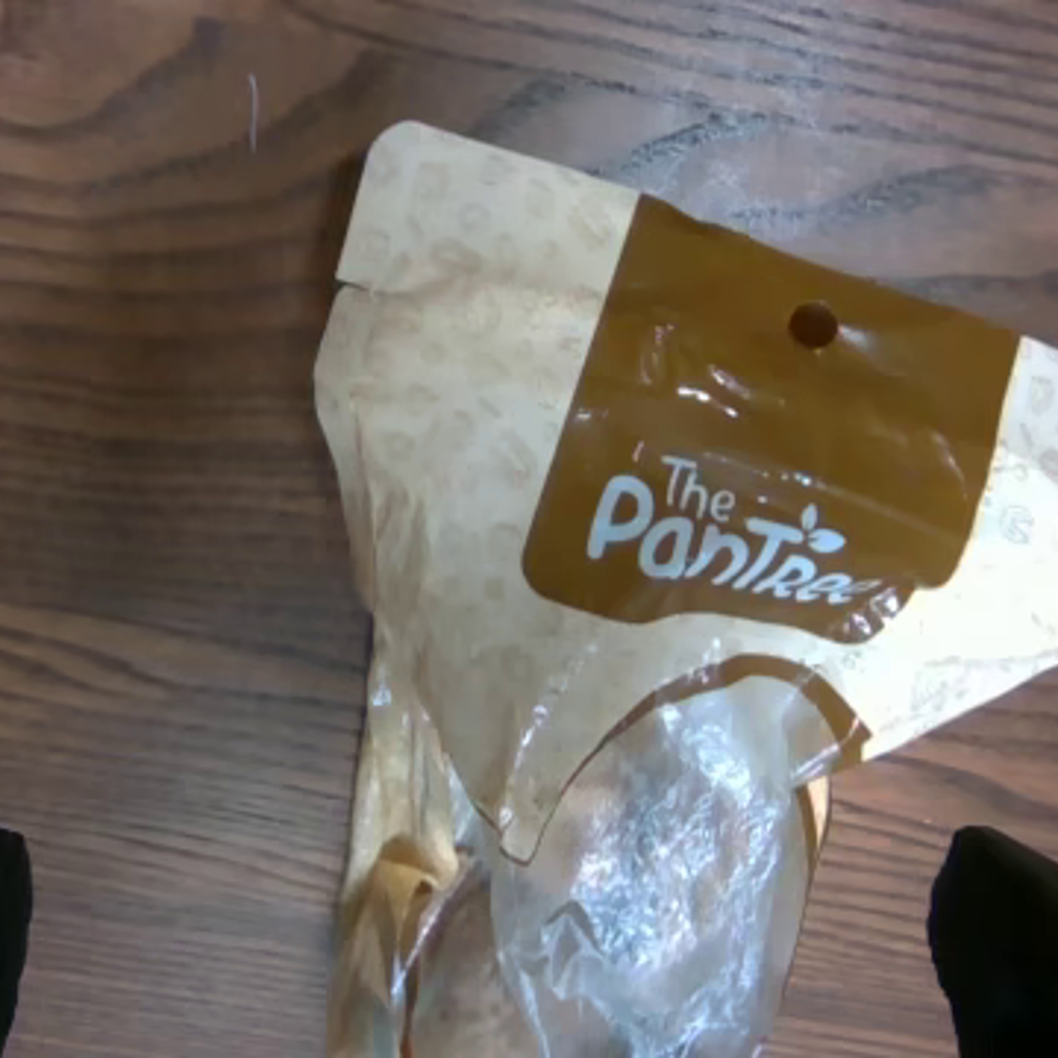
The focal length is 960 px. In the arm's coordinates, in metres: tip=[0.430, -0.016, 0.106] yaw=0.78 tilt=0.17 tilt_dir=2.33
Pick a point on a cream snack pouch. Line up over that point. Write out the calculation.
Cream snack pouch: at (468, 442)
Going straight down, the gripper lands at: (464, 631)
Offset right in the image ≈ 0.001 m
Offset up in the image ≈ 0.030 m
Image right, in the arm's axes = (cos(yaw), sin(yaw)) = (cos(0.78), sin(0.78)) = (0.711, 0.703)
Image up, in the arm's axes = (-sin(yaw), cos(yaw)) = (-0.703, 0.711)
Move = offset right × image right + offset up × image up = 0.001 × (0.711, 0.703) + 0.030 × (-0.703, 0.711) = (-0.020, 0.022) m
Target = tip + move = (0.430, -0.016) + (-0.020, 0.022) = (0.410, 0.006) m
Distance to move = √((-0.020)² + 0.022²) = 0.030 m
Lined up before the move (within 0.02 m)? 0.030 ≥ 0.02, so no
